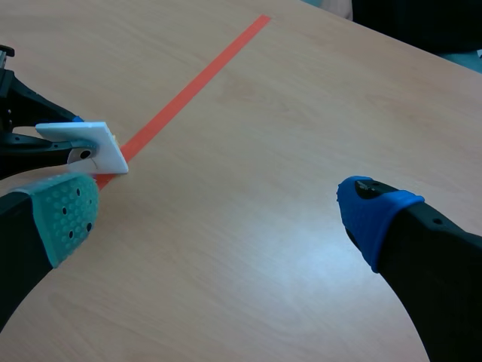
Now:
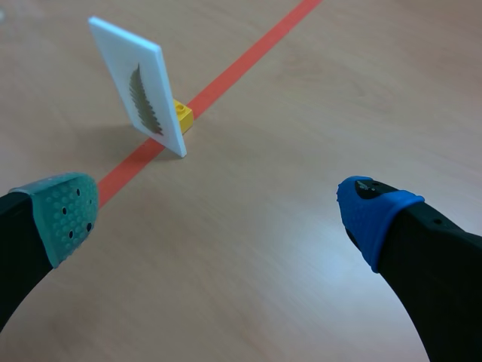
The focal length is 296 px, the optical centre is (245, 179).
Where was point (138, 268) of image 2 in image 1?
[119, 253]
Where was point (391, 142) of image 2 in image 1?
[308, 146]
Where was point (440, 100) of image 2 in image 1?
[343, 114]
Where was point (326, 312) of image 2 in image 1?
[266, 270]
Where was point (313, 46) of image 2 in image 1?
[247, 73]
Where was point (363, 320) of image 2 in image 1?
[292, 273]
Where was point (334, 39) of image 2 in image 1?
[263, 68]
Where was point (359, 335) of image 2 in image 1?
[290, 283]
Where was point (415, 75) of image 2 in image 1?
[324, 96]
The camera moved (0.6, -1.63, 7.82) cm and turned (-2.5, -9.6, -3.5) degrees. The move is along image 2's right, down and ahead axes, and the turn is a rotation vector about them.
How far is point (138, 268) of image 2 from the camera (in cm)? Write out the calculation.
Same point in image 1: (119, 253)
Lens distortion: small
With the camera's turn undone = (119, 253) rotated by (2.5, 9.6, 3.5) degrees = (171, 230)
Disparity in y = 230 − 268 = -38 px
Pixels from centre = 230 − 179 = 51 px
Depth = (focal length × move down − pixels from centre × move ahead) ÷ disparity = (296 × (-1.63) − 51 × 7.82) ÷ (-38) = (-482.48 − 398.82) ÷ (-38) = -881.3 ÷ (-38) = 23.2 cm
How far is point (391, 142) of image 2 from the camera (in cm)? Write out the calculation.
Same point in image 1: (308, 146)
Lens distortion: small
With the camera's turn undone = (308, 146) rotated by (2.5, 9.6, 3.5) degrees = (365, 136)
Disparity in x = 365 − 391 = -26 px
Pixels from centre = 365 − 245 = 120 px
Depth = (focal length × move right − pixels from centre × move ahead) ÷ disparity = (296 × 0.6 − 120 × 7.82) ÷ (-26) = (177.6 − 938.4) ÷ (-26) = -760.8 ÷ (-26) = 29.3 cm
